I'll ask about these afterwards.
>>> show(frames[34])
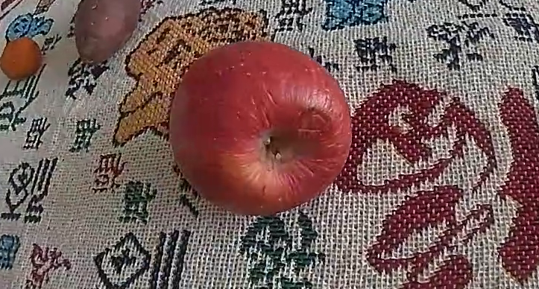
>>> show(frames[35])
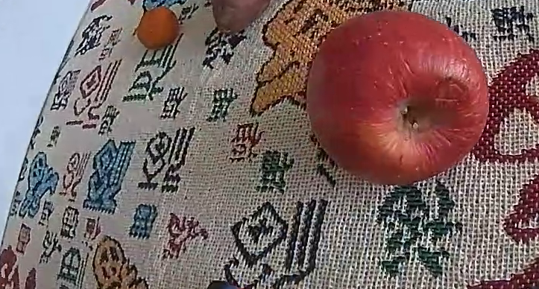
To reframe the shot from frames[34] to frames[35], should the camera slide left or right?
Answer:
Left
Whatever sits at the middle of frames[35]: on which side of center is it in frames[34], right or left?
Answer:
Left
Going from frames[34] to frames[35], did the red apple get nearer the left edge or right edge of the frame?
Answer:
Right edge
